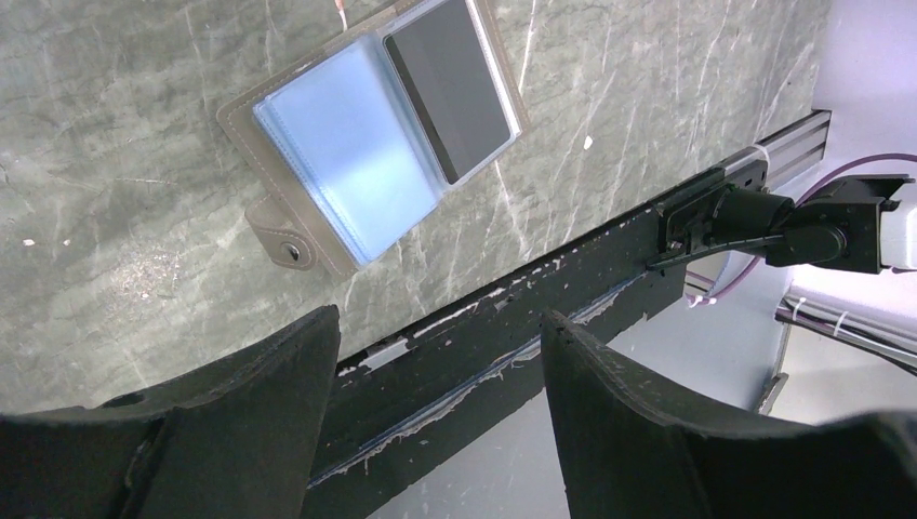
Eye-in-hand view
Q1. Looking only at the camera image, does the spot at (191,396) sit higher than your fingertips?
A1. no

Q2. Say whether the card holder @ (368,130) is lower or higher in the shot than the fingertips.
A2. higher

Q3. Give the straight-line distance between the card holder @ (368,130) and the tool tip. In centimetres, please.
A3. 12.2

